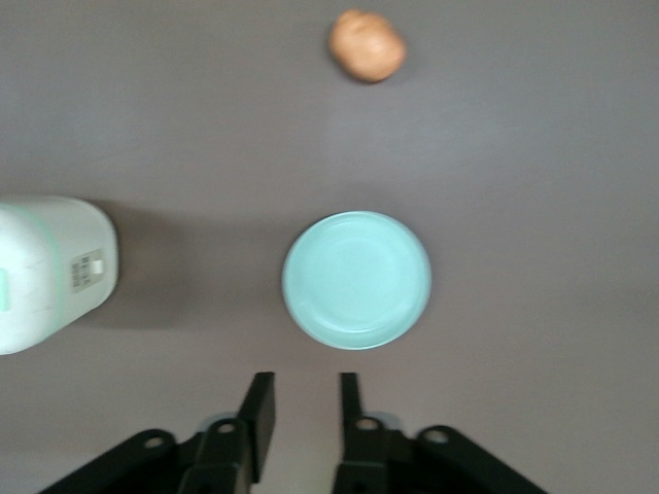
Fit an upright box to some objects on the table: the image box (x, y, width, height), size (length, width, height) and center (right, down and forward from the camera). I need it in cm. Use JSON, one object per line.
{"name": "brown potato", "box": [328, 9, 78, 73], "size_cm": [9.0, 7.0, 5.4], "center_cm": [4.5, -24.6, 49.3]}
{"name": "turquoise plate", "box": [282, 211, 149, 139], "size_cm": [20.1, 19.5, 2.4], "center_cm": [3.9, 4.9, 56.5]}

